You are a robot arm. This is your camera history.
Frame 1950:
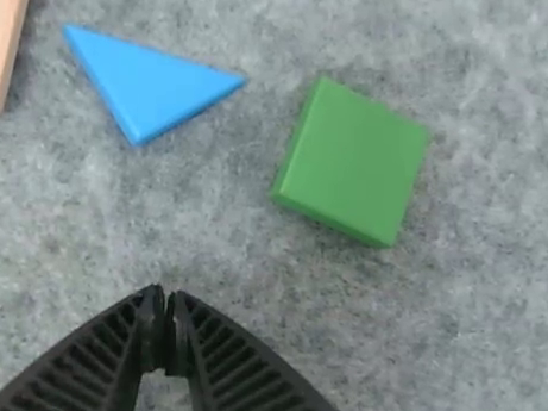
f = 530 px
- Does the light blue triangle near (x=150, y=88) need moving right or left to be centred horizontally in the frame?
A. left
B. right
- B.
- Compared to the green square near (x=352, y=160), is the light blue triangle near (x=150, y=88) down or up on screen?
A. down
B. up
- B.
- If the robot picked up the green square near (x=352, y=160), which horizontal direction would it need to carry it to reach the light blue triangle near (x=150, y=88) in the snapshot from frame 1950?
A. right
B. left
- B.
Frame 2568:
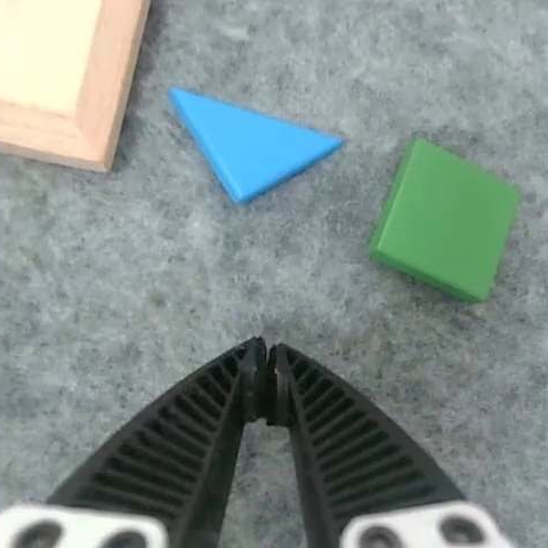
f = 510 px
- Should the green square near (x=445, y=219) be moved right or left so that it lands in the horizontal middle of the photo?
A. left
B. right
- A.
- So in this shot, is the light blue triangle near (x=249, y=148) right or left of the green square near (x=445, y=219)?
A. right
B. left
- B.
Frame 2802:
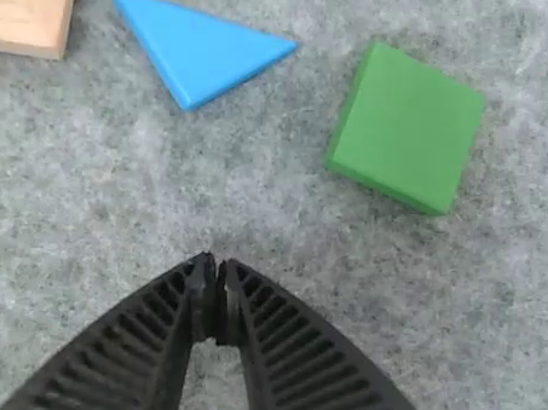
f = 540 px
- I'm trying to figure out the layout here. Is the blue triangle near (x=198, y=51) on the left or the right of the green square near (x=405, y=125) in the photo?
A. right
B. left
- B.
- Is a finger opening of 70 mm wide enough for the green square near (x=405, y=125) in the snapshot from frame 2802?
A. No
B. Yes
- B.
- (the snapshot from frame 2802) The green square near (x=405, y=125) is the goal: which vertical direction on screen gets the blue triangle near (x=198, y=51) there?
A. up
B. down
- B.
